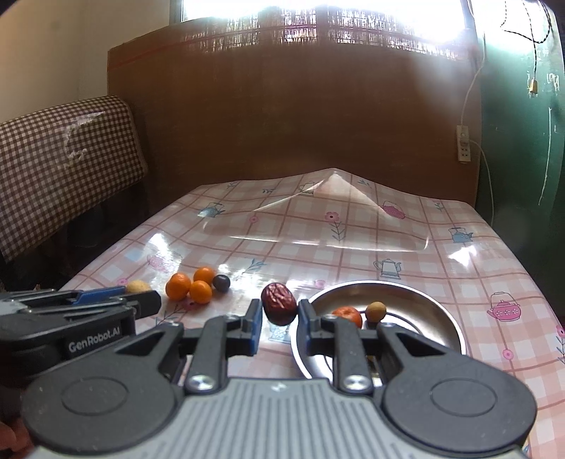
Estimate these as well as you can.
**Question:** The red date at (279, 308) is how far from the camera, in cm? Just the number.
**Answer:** 13.3

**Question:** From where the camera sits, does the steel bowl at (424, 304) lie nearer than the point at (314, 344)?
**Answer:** No

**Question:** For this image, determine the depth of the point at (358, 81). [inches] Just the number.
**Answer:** 31.8

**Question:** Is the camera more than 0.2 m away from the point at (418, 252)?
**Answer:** Yes

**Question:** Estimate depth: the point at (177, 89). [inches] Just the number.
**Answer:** 36.4

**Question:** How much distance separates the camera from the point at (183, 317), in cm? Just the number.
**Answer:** 31.0

